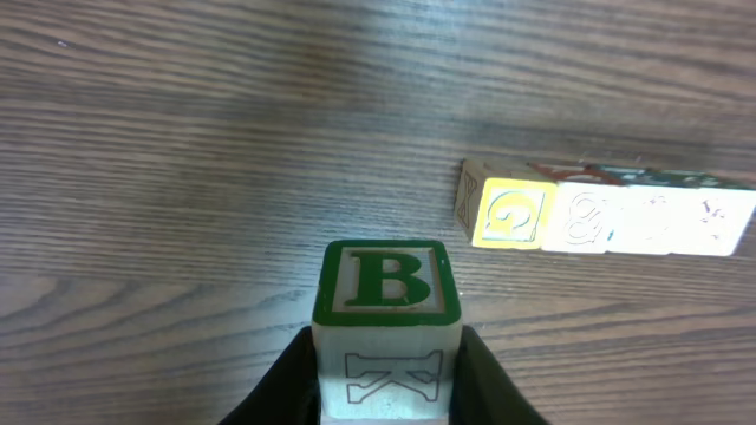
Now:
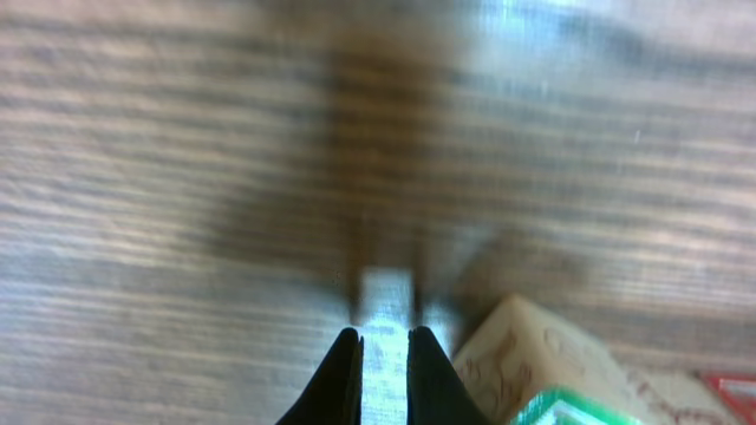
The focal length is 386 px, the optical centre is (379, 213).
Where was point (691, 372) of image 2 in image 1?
[525, 163]
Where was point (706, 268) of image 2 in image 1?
[527, 92]
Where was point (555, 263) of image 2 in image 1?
[444, 89]
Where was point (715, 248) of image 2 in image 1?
[529, 78]
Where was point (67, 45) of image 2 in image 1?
out of view
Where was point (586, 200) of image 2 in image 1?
[459, 46]
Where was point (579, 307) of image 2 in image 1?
[460, 119]
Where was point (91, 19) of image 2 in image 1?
out of view
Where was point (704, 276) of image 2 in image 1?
[526, 97]
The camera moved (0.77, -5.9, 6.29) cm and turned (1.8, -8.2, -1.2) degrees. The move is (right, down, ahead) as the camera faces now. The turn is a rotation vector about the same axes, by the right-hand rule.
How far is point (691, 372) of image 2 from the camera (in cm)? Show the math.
In image 1: (525, 163)
Lens distortion: small
Without the rotation = (525, 163) rotated by (-1.8, 8.2, 1.2) degrees = (593, 176)
Shift in y = 176 − 372 = -196 px
Pixels from centre = 176 − 213 = -37 px
Depth = (focal length × move down − pixels from centre × move ahead) ÷ shift = (386 × (-5.9) − (-37) × 6.29) ÷ (-196) = (-2277.4 − (-232.73)) ÷ (-196) = -2044.67 ÷ (-196) = 10.4 cm
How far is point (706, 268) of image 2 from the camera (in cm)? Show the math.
In image 1: (527, 92)
Lens distortion: small
Without the rotation = (527, 92) rotated by (-1.8, 8.2, 1.2) degrees = (595, 101)
Shift in y = 101 − 268 = -167 px
Pixels from centre = 101 − 213 = -112 px
Depth = (focal length × move down − pixels from centre × move ahead) ÷ shift = (386 × (-5.9) − (-112) × 6.29) ÷ (-167) = (-2277.4 − (-704.48)) ÷ (-167) = -1572.92 ÷ (-167) = 9.4 cm
